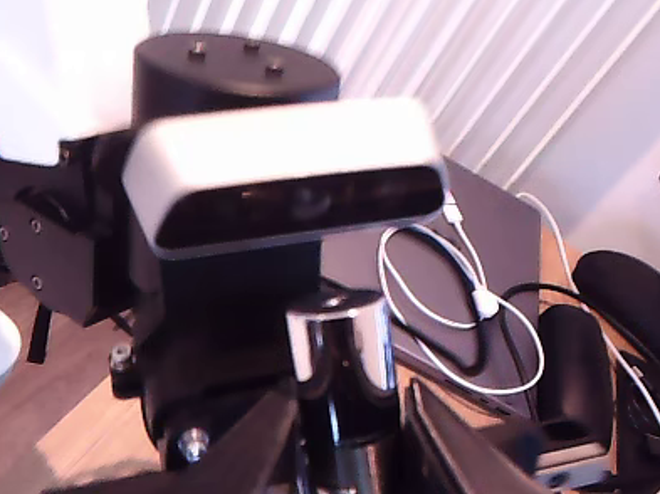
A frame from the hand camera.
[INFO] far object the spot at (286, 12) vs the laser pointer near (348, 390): the spot at (286, 12)
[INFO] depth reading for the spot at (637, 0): 86.1 centimeters
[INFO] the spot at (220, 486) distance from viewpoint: 9.3 centimeters
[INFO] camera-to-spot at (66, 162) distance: 25.4 centimeters
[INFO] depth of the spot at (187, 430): 19.2 centimeters
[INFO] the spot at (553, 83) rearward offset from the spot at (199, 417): 74.9 centimeters
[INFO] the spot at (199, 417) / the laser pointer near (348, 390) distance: 9.1 centimeters
